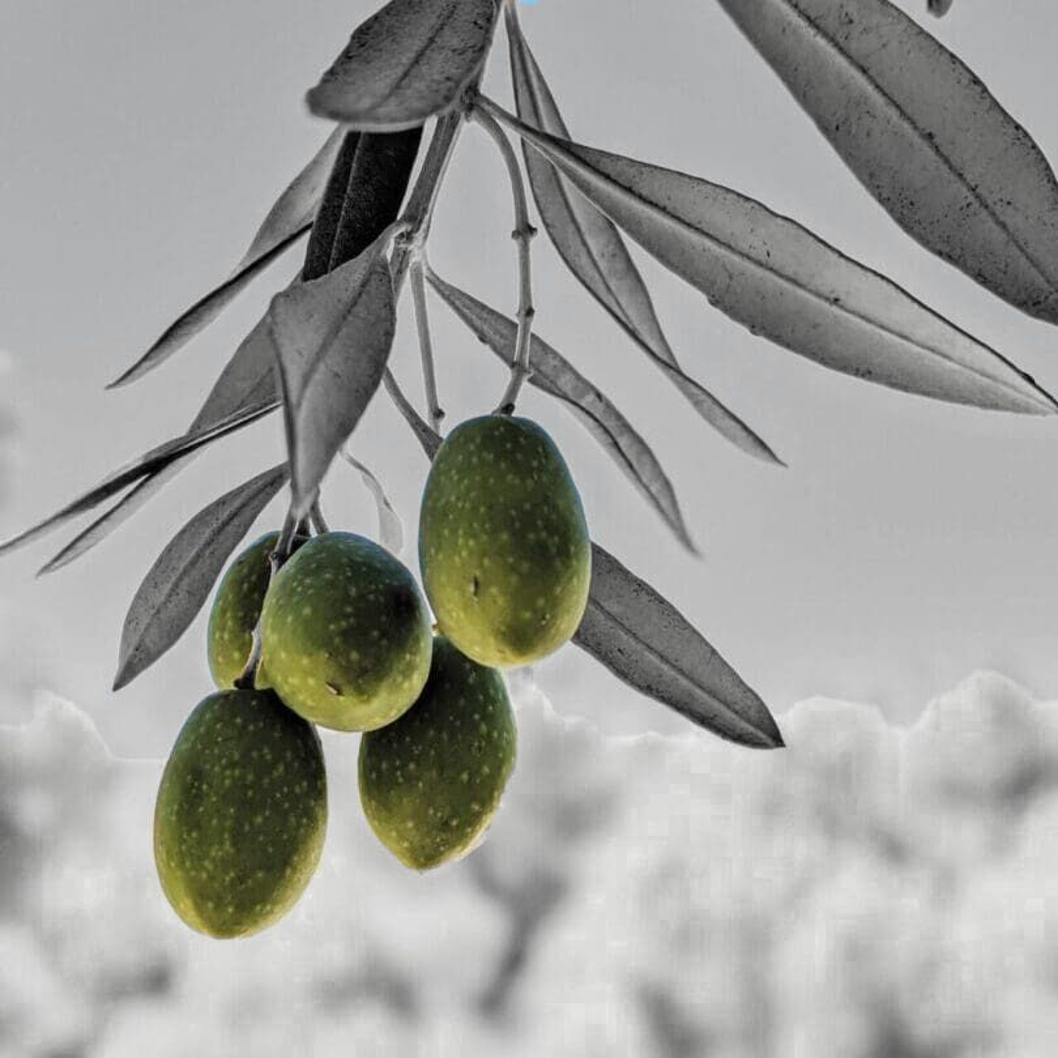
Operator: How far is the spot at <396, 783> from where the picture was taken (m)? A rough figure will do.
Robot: 0.19
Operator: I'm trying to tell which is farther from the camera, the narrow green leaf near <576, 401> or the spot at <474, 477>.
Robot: narrow green leaf near <576, 401>
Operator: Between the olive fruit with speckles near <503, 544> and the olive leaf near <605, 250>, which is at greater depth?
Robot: olive leaf
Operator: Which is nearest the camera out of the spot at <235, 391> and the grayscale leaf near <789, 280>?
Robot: grayscale leaf near <789, 280>
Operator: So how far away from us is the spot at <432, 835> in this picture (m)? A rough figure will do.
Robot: 0.19
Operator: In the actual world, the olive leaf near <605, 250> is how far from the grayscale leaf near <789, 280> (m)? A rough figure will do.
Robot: 0.06
